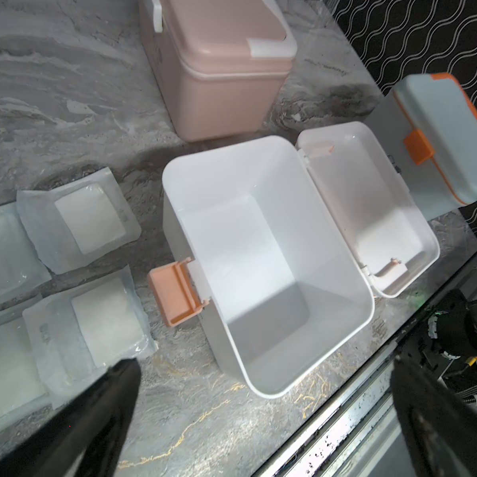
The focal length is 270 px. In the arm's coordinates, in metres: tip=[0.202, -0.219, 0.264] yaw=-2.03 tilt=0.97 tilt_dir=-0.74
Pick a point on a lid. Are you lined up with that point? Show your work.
Lid: pixel (450, 138)
Where the gripper would land, going straight down: (185, 366)
Gap right in the picture ~ 0.329 m
Gap up in the picture ~ 0.290 m
Picture right, in the arm's axes = (cos(yaw), sin(yaw)) = (cos(-2.03), sin(-2.03)) = (-0.443, -0.896)
Picture up, in the arm's axes = (-sin(yaw), cos(yaw)) = (0.896, -0.443)
Move = gap right * picture right + gap up * picture up = 0.329 * (-0.443, -0.896) + 0.290 * (0.896, -0.443) = (0.114, -0.423) m
New position = tip + move = (0.202, -0.219) + (0.114, -0.423) = (0.316, -0.642) m
Distance to move = sqrt(0.114**2 + (-0.423)**2) = 0.438 m
Lined up (within 0.02 m)? 0.438 >= 0.02, so no
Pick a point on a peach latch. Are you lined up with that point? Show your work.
Peach latch: pixel (169, 282)
Where the gripper would land, going straight down: (185, 366)
Gap right in the picture ~ -0.035 m
Gap up in the picture ~ 0.060 m
Picture right, in the arm's axes = (cos(yaw), sin(yaw)) = (cos(-2.03), sin(-2.03)) = (-0.443, -0.896)
Picture up, in the arm's axes = (-sin(yaw), cos(yaw)) = (0.896, -0.443)
Move = gap right * picture right + gap up * picture up = -0.035 * (-0.443, -0.896) + 0.060 * (0.896, -0.443) = (0.069, 0.005) m
New position = tip + move = (0.202, -0.219) + (0.069, 0.005) = (0.271, -0.214) m
Distance to move = sqrt(0.069**2 + 0.005**2) = 0.069 m
Lined up (within 0.02 m)? 0.069 >= 0.02, so no
